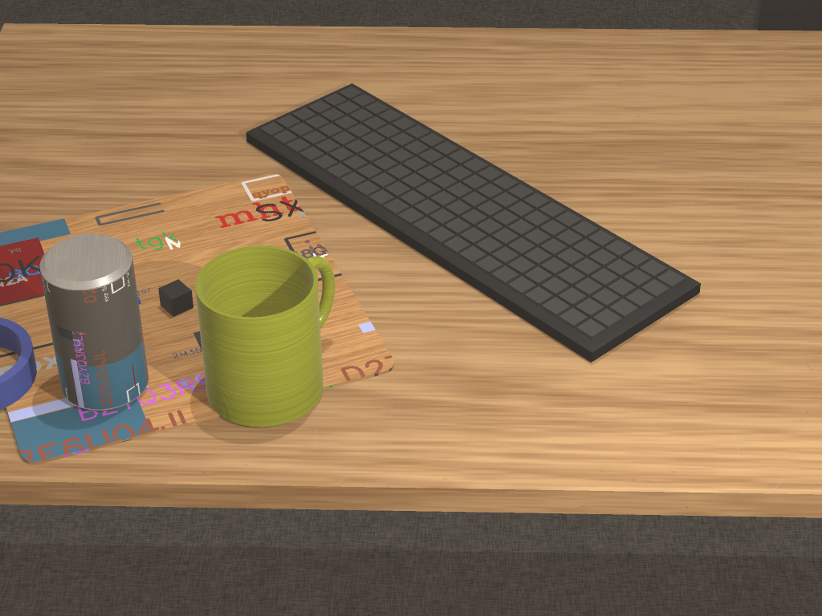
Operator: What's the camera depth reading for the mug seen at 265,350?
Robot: 3.9 ft
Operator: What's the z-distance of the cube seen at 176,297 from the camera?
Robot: 4.3 ft
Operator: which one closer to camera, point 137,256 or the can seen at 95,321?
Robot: the can seen at 95,321
